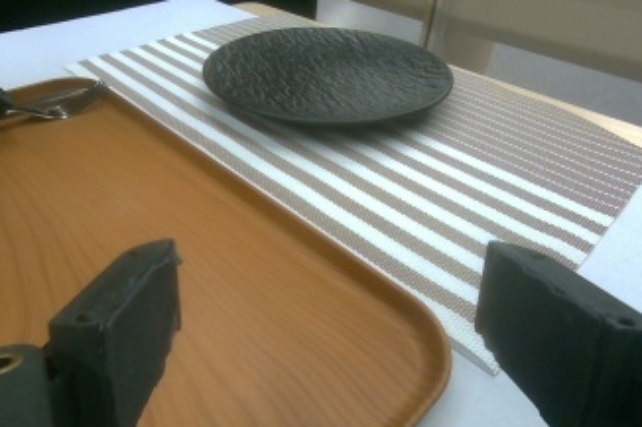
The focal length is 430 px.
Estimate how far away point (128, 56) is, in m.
0.433
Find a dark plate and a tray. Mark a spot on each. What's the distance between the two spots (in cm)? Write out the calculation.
Dark plate: pixel (314, 75), depth ≈ 37.9 cm
Tray: pixel (306, 378), depth ≈ 17.2 cm
Gap across the image ≈ 20.0 cm
Depth gap = 37.9 - 17.2 = 20.7 cm
Distance = sqrt(gap across the image^2 + depth gap^2) = sqrt(20.0^2 + 20.7^2) = 28.8 cm
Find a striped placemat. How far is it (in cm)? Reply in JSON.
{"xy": [499, 170], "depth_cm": 29.2}
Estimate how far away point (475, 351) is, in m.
0.185
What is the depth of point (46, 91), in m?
0.353
